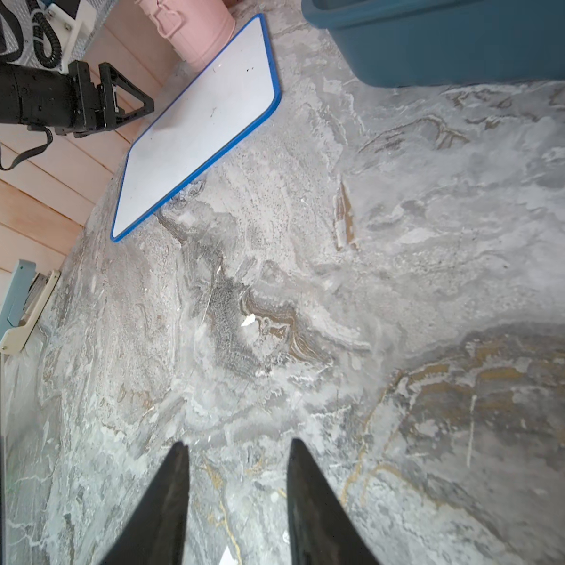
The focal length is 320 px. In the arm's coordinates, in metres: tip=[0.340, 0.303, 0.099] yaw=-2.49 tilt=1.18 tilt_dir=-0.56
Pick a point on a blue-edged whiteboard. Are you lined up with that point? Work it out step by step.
Blue-edged whiteboard: at (201, 122)
Spot straight below the gripper: (357, 475)
Error right in the image ≈ -0.125 m
Error up in the image ≈ 0.373 m
Image right, in the arm's axes = (cos(yaw), sin(yaw)) = (cos(-2.49), sin(-2.49)) = (-0.795, -0.606)
Image up, in the arm's axes = (-sin(yaw), cos(yaw)) = (0.606, -0.795)
Move = error right * image right + error up * image up = -0.125 * (-0.795, -0.606) + 0.373 * (0.606, -0.795) = (0.325, -0.221) m
New position = tip + move = (0.340, 0.303) + (0.325, -0.221) = (0.665, 0.082) m
Length of the move = sqrt(0.325^2 + (-0.221)^2) = 0.393 m
Lined up (within 0.02 m)? 0.393 >= 0.02, so no
